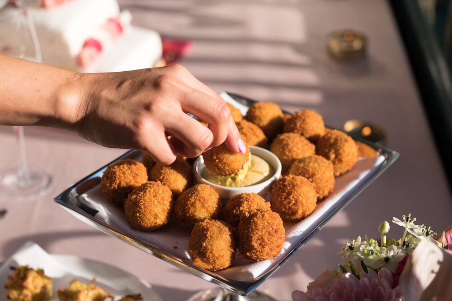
The white ceramic dipping bowl located at (251, 188), length end to end? No need to be exact. Answer: ~8 cm
Teleop here, how wide is the fried breaded ball located at (261, 235) so I can set the jaws? No need to be exact. Answer: ~4 cm
how far is the white ceramic dipping bowl located at (251, 188) from the wine glass stem located at (21, 156) in real life
No need to be exact. Answer: ~36 cm
